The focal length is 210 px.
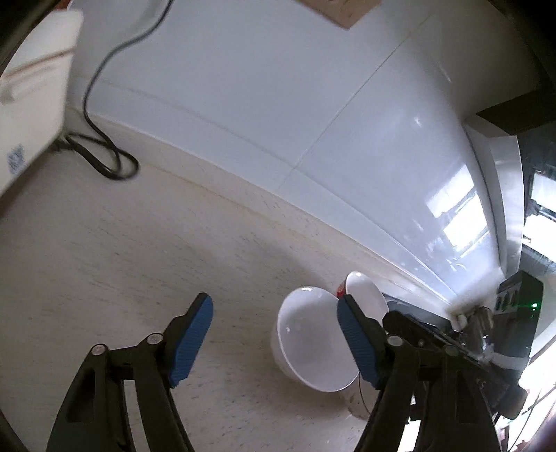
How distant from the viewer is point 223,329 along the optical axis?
189 millimetres

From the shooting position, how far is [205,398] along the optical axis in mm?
135

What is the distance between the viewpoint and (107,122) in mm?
208

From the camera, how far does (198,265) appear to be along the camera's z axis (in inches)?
8.62

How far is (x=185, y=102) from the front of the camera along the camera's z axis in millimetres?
216

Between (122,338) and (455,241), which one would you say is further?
(455,241)

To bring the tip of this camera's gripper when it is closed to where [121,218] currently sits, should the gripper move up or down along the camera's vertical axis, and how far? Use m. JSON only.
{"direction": "up", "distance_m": 0.056}

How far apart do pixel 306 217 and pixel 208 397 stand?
291 mm

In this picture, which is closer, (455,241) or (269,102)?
(269,102)

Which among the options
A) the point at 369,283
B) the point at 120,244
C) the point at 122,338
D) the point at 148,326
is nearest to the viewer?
the point at 122,338

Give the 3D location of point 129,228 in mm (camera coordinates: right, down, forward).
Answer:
(-153, -11, 192)

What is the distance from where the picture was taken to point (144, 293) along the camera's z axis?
16.4cm

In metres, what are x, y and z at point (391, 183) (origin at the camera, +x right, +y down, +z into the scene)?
(0.195, -0.090, 0.304)

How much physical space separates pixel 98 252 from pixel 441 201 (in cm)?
54.0

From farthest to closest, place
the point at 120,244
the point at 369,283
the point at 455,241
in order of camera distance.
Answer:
the point at 455,241 → the point at 369,283 → the point at 120,244

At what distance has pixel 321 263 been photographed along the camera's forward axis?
1.169 feet

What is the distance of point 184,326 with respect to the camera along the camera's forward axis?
0.258 feet

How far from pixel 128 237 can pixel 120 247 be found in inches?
0.62

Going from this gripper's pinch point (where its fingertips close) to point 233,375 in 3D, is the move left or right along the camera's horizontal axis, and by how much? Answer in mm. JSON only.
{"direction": "left", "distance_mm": 35}

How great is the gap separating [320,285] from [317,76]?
11.54 inches

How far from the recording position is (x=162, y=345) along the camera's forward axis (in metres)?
0.07

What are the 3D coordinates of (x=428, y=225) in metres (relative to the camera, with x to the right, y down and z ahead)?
(0.334, -0.029, 0.370)

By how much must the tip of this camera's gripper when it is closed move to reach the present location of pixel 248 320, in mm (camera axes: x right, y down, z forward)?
(-25, 50, 81)

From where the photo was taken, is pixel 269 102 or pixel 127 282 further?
pixel 269 102

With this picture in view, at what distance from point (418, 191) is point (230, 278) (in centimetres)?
34.4

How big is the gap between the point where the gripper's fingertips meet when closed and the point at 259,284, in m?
0.12

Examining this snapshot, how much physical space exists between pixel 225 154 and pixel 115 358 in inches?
10.64
